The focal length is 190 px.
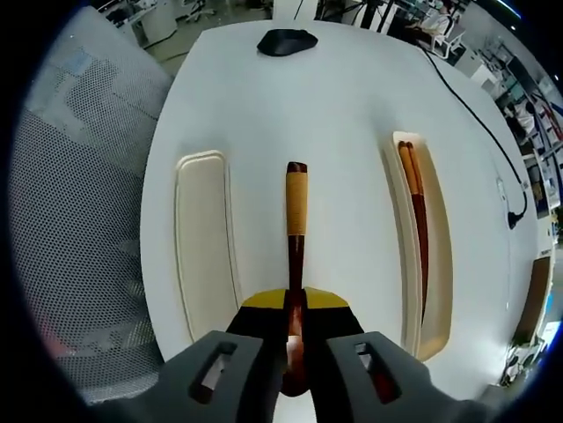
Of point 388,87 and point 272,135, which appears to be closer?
point 272,135

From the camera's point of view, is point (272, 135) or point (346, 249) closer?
point (346, 249)

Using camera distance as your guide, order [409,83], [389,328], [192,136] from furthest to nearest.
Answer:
1. [409,83]
2. [192,136]
3. [389,328]

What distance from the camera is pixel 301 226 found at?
13.1cm

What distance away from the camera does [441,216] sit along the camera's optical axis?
0.462 feet

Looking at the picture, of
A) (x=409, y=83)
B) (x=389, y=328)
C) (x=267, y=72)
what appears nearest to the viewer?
(x=389, y=328)

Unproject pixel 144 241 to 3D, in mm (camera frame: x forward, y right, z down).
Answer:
(138, -143, 36)

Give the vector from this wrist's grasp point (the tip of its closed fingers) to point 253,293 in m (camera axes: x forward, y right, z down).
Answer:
(0.007, -0.041, 0.015)

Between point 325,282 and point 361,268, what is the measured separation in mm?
35

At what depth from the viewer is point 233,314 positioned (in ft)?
0.42

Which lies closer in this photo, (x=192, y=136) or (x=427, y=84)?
(x=192, y=136)

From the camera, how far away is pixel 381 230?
0.507ft

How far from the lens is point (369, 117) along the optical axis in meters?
0.19

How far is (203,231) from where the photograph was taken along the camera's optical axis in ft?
0.47

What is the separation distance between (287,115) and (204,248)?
0.15 metres

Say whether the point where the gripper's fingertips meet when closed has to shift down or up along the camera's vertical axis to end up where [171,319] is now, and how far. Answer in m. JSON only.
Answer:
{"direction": "down", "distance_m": 0.050}

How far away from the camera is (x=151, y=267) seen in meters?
0.13

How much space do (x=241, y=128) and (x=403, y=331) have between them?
265 millimetres

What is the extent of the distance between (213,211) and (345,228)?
0.11 metres

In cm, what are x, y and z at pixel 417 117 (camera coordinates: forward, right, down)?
(20.0, 18.3, -12.7)

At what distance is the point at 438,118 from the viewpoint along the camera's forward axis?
8.18 inches

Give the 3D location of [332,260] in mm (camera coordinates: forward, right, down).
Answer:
(146, 35, 45)

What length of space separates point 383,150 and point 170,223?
0.23 metres

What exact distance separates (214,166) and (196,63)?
223mm

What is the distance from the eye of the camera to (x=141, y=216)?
14.5cm

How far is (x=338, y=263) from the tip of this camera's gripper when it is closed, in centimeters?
3.4

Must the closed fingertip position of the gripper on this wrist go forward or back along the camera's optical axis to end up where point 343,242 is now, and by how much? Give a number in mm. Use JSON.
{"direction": "forward", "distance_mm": 22}
